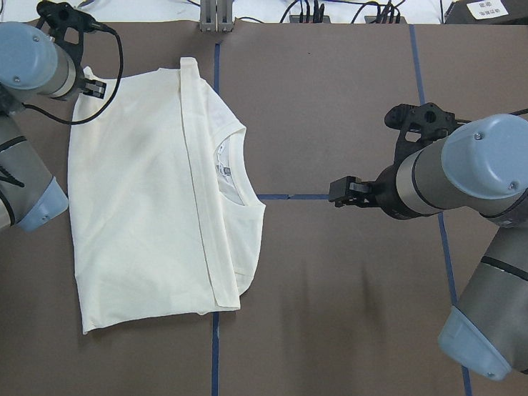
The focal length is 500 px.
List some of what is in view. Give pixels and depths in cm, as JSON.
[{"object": "aluminium frame post", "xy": [216, 16], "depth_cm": 99.0}]
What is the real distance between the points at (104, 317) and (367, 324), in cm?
42.6
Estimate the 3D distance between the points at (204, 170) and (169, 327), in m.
0.29
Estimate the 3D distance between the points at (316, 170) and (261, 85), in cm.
21.1
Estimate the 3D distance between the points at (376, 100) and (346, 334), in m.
0.47
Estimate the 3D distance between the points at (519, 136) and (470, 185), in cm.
5.7
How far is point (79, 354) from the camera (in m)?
0.80
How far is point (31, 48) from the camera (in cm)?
59.0
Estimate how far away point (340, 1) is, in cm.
120.5
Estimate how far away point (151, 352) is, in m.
0.80
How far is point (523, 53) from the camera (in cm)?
102.4
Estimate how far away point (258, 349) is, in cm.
80.1
